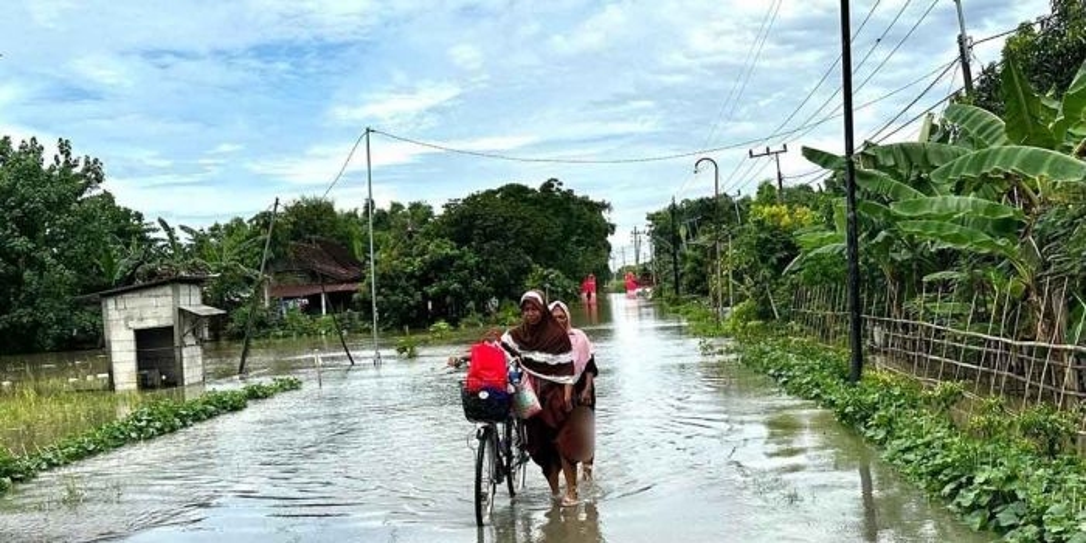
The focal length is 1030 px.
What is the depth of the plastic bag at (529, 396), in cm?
835.2
